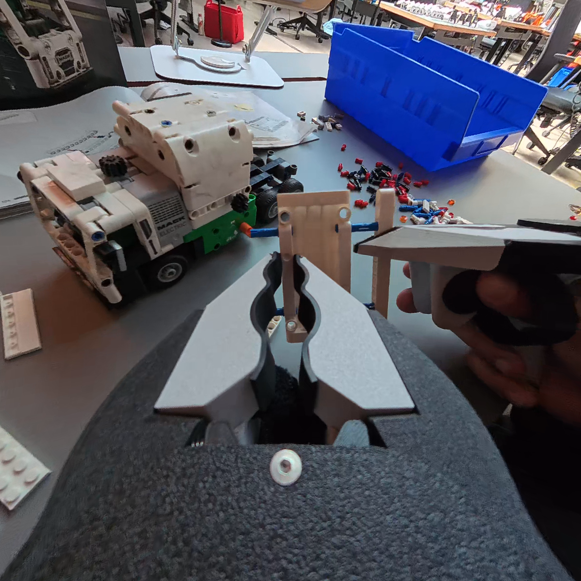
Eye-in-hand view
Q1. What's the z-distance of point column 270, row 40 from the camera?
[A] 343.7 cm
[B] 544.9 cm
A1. A

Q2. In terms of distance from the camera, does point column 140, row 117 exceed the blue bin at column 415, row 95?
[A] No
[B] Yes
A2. A

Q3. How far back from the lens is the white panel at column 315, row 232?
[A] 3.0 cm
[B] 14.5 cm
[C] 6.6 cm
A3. B

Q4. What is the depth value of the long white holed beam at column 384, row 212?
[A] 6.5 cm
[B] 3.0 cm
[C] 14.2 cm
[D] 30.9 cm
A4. C

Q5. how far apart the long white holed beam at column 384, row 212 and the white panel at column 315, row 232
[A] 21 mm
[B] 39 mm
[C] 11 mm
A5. B

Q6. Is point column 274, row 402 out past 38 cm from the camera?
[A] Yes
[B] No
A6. B

